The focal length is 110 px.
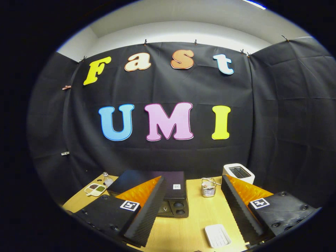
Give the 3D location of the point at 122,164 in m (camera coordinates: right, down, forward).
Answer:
(-0.397, 0.353, 0.859)

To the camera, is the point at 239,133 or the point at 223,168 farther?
the point at 239,133

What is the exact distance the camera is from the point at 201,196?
501mm

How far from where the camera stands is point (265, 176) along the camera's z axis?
2.084 feet

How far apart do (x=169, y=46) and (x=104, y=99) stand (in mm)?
779

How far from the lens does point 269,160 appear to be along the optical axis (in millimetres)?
629

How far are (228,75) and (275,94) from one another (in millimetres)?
470

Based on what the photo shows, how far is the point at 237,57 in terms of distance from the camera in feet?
2.724

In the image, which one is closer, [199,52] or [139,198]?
[139,198]

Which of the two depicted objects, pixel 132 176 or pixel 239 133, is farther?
pixel 239 133

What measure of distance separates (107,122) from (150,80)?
0.511 metres

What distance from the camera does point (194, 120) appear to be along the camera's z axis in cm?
84.1

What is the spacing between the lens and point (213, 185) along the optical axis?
0.505 m

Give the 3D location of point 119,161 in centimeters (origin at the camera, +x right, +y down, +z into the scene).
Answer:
(-41.2, 32.2, 85.9)

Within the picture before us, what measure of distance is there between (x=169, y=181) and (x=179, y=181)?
0.146ft

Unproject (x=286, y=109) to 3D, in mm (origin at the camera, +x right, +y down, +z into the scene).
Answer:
(856, -166, 490)

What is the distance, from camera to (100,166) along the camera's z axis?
33.82 inches

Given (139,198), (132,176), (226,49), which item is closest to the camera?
(139,198)

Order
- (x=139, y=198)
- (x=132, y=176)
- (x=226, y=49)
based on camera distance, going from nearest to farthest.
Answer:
(x=139, y=198)
(x=132, y=176)
(x=226, y=49)

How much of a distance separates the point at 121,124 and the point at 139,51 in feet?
2.550

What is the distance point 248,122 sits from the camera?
0.834 metres

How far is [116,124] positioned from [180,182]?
0.689m

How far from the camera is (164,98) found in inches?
33.15
